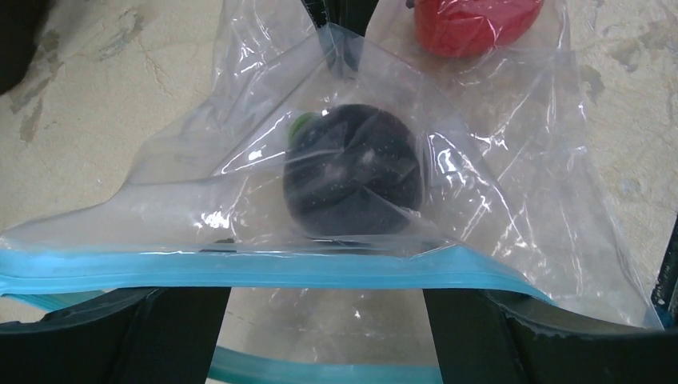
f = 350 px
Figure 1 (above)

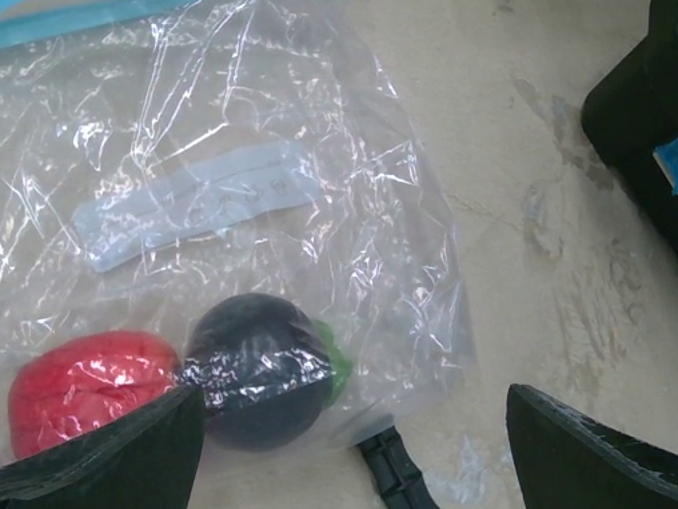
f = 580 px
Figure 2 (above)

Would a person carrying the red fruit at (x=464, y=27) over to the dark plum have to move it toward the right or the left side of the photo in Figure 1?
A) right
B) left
B) left
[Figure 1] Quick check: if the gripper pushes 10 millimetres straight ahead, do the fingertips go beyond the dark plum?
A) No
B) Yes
A) No
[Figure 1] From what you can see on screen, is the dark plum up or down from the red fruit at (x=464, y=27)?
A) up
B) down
B) down
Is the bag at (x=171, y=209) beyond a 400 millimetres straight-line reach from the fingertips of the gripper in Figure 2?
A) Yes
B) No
B) No
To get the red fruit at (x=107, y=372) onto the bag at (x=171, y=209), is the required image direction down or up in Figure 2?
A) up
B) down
A) up
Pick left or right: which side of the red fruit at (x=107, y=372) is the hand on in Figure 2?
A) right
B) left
A) right
